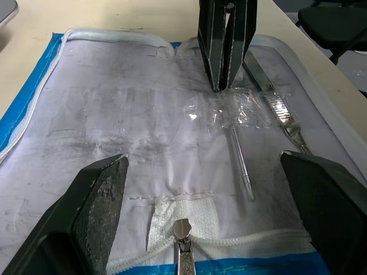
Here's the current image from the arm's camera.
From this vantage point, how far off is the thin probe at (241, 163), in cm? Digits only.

10.1

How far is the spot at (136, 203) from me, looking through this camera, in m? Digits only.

0.090

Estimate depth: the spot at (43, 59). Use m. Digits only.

0.156

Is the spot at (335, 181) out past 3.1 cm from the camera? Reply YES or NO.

YES

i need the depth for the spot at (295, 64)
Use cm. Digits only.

15.5

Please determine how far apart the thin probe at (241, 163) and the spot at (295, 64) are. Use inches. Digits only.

3.8

